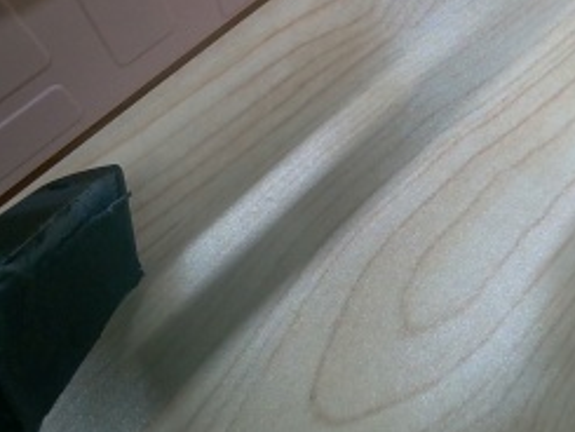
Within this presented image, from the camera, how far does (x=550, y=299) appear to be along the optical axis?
3.53 inches

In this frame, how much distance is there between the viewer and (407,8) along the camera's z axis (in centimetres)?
11.6

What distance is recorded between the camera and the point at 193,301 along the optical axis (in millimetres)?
97

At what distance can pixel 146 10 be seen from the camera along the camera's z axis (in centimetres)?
9.4

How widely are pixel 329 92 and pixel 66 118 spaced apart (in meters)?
0.052

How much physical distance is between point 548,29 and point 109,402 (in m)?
0.119

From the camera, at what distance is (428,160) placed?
10.2 centimetres

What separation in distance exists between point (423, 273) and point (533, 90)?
4.9 centimetres

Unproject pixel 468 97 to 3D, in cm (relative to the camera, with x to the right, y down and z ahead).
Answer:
(3.9, -2.6, 10.6)

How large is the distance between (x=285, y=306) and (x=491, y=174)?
0.049 metres

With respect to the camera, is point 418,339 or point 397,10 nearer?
point 418,339

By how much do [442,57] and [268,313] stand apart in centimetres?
6.7

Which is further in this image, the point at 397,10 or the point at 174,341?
the point at 397,10

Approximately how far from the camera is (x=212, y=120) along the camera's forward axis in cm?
11.0

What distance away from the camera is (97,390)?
9.3cm

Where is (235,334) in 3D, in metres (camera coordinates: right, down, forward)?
(-0.009, 0.021, 0.094)

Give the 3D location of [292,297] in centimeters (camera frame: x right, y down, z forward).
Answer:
(0.1, 1.5, 9.5)

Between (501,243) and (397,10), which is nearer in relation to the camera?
(501,243)

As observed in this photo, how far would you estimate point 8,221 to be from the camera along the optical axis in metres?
0.071

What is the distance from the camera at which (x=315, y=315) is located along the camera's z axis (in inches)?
3.68

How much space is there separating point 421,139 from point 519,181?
0.022 meters
